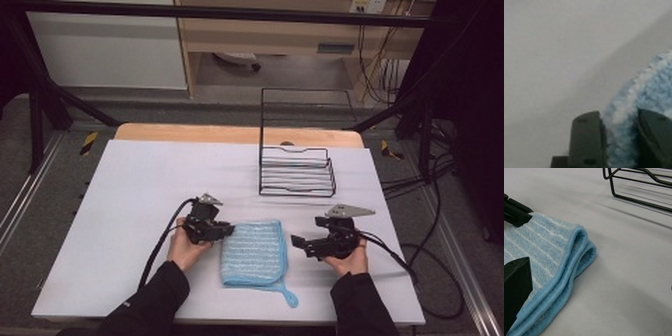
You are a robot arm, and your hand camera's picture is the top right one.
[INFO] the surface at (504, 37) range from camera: 128 millimeters
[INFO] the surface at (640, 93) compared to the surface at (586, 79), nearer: the surface at (640, 93)
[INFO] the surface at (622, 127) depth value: 92 millimeters
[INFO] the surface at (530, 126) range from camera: 113 millimeters
